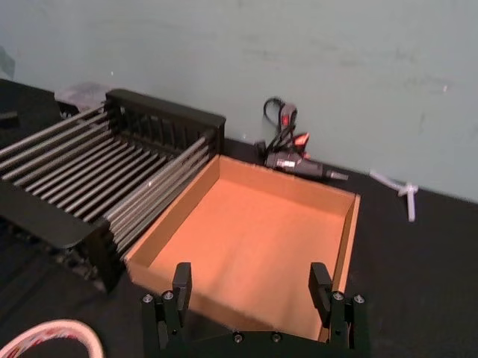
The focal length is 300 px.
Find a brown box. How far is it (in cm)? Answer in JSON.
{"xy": [249, 225], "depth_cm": 37.3}
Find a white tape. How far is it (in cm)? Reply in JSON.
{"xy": [62, 328], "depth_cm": 25.7}
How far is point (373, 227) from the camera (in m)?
0.379
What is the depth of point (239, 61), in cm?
45.2
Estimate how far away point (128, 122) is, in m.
0.484
